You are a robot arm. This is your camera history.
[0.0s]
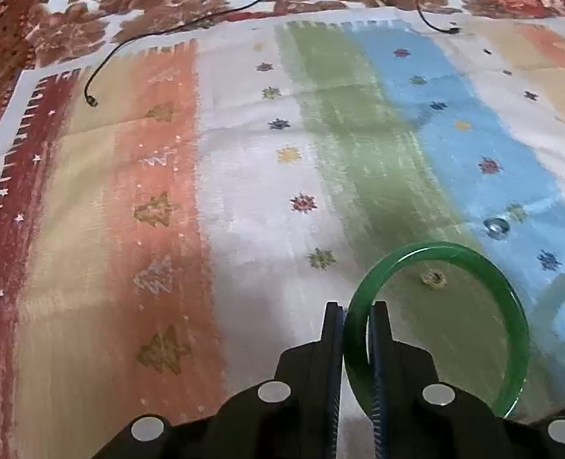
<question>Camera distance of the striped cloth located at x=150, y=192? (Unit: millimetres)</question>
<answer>370</answer>
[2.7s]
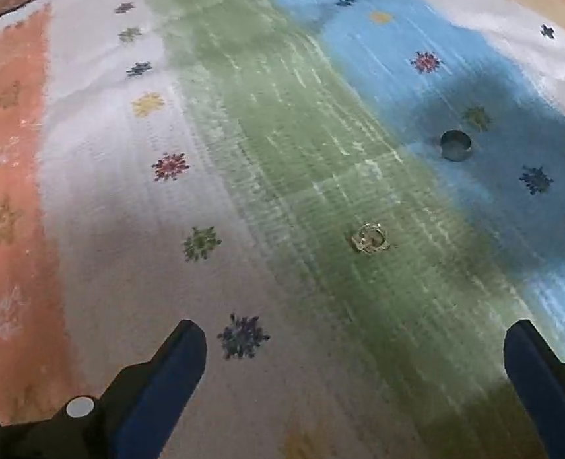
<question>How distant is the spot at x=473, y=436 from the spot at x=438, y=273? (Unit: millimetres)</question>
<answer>82</answer>
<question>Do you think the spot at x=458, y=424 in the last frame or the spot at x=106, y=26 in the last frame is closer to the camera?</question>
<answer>spot at x=458, y=424 in the last frame</answer>
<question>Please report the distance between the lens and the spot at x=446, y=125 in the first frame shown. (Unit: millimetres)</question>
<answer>404</answer>
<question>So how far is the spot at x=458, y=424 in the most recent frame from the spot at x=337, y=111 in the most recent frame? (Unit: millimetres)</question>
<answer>193</answer>
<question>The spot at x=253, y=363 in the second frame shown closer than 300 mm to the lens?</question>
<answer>Yes</answer>
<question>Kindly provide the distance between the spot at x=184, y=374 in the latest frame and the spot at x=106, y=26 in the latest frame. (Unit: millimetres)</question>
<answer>357</answer>
